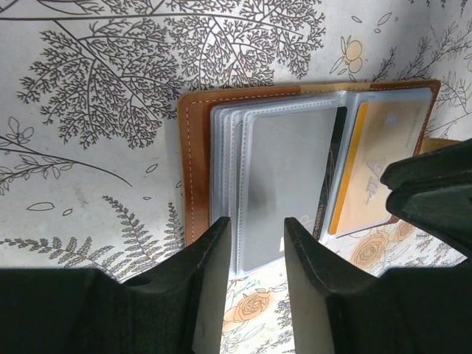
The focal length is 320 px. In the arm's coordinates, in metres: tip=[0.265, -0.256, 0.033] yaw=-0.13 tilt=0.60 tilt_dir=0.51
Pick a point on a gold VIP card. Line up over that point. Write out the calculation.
Gold VIP card: at (389, 119)
Where the gripper would land: (251, 211)
Error right in the picture ≈ 0.088 m
Error up in the picture ≈ 0.032 m
Picture right, in the arm's axes = (cos(yaw), sin(yaw)) = (cos(-0.13), sin(-0.13)) = (0.992, -0.130)
Picture up, in the arm's axes = (-sin(yaw), cos(yaw)) = (0.130, 0.992)
Move = error right × picture right + error up × picture up = 0.088 × (0.992, -0.130) + 0.032 × (0.130, 0.992) = (0.091, 0.020) m
Goal = tip + move = (0.265, -0.256) + (0.091, 0.020) = (0.356, -0.236) m
Distance to move = √(0.091² + 0.020²) = 0.093 m
Lined up before the move (within 0.02 m)? 0.093 ≥ 0.02, so no
